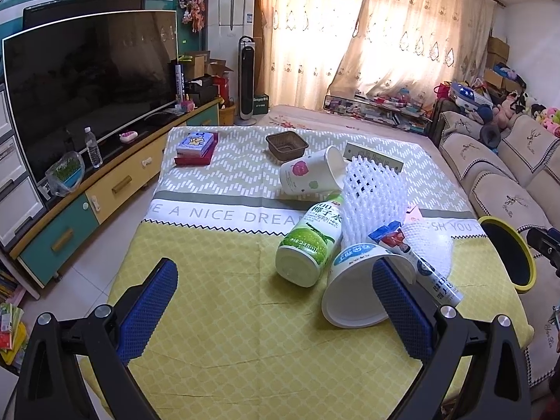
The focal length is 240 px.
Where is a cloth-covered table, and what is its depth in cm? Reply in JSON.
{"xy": [211, 312], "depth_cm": 21.7}
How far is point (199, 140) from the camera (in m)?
0.449
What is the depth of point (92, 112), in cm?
112.0
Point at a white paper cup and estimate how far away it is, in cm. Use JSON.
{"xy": [355, 289], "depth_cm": 19.1}
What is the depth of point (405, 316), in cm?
7.2
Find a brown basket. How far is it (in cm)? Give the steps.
Position in the image: (287, 146)
Endpoints: (269, 151), (304, 139)
Apparent size = √((304 − 269)² + (151 − 139)²) = 37 px
Actual size ≈ 7.6 cm
Distance from the camera = focal length × actual size / apparent size = 240 × 7.6 / 37 = 49.3 cm
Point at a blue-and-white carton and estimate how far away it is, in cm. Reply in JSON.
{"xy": [416, 262], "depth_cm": 18.5}
